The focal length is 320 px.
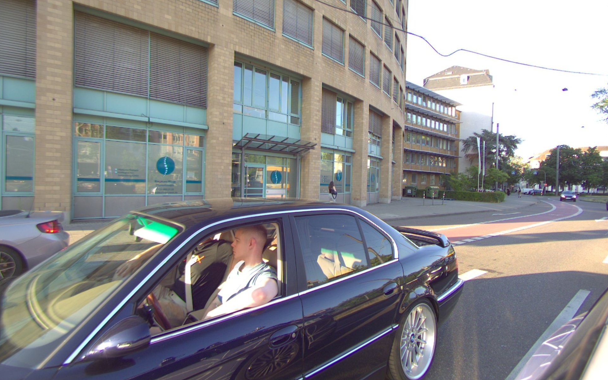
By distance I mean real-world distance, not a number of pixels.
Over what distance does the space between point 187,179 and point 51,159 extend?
4481mm

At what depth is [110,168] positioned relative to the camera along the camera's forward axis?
1123 cm

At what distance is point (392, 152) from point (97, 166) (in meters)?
20.9

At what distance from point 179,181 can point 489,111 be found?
6315cm

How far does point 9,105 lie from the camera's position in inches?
373

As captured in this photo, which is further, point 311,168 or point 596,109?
point 596,109

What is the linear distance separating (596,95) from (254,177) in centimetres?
6236

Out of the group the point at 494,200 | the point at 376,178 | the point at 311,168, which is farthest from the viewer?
the point at 494,200

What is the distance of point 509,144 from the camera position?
52.1 metres

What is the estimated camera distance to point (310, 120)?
16543 millimetres

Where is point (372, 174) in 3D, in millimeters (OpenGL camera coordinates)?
(5225, 1151, -24151)

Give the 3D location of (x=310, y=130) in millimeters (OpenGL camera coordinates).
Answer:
(321, 3019, -16528)

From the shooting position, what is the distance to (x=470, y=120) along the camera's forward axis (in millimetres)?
61067

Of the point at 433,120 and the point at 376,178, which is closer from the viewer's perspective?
the point at 376,178

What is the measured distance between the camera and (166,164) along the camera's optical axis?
12.3 meters

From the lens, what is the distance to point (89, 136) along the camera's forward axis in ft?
35.3

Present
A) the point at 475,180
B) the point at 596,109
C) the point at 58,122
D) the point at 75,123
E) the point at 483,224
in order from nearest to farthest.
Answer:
the point at 58,122, the point at 75,123, the point at 483,224, the point at 475,180, the point at 596,109

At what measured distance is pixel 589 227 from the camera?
13.3m

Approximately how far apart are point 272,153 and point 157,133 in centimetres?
522

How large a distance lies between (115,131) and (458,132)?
61.5 meters

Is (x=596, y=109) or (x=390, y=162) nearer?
(x=390, y=162)

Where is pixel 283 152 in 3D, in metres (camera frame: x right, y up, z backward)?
(-1.01, 1.84, -15.79)

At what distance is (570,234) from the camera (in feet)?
36.3
